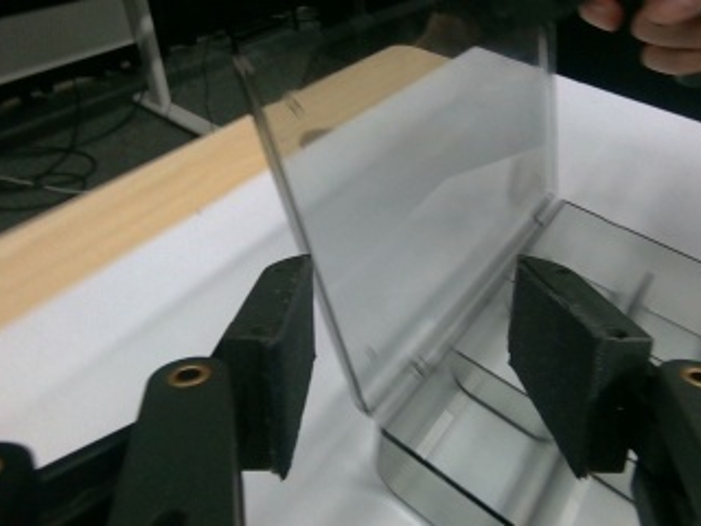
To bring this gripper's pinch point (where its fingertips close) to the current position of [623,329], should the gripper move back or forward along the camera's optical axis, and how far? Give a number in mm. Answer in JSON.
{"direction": "back", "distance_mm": 42}

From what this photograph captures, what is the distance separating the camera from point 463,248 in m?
0.218

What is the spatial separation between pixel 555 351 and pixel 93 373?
0.222 metres

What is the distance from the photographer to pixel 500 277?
0.767 feet

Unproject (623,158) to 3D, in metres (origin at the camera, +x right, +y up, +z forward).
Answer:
(0.233, 0.089, 0.393)

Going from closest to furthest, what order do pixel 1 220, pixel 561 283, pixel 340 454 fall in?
pixel 561 283, pixel 340 454, pixel 1 220

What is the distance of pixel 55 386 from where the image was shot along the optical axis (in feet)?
0.745

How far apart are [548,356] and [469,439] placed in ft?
0.482

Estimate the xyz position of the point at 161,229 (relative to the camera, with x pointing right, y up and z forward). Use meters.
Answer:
(-0.132, 0.024, 0.338)

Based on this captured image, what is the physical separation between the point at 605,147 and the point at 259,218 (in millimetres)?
303

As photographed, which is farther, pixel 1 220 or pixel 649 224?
pixel 1 220

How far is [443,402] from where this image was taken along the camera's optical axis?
22.7cm

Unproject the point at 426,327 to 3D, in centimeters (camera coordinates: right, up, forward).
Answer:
(3.3, -2.8, 20.3)

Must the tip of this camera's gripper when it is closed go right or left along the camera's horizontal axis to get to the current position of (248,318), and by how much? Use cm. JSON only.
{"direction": "left", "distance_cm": 3.1}

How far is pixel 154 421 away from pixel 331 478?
16.1cm

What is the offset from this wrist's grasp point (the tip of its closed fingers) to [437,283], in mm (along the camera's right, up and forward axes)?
(23, -2, 94)

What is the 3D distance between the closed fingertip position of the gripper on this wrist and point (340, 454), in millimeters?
124

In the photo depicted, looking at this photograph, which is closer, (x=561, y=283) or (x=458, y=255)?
(x=561, y=283)

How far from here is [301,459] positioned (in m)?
0.207

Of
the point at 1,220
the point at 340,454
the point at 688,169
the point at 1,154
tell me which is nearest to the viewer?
the point at 340,454

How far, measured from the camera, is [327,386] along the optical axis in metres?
0.232

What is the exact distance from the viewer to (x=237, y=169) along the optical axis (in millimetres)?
392

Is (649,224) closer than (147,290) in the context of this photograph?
No

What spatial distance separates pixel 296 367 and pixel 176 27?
7.648 ft

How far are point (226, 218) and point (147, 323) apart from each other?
0.297ft

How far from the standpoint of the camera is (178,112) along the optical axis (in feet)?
5.546

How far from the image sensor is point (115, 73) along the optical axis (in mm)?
1901
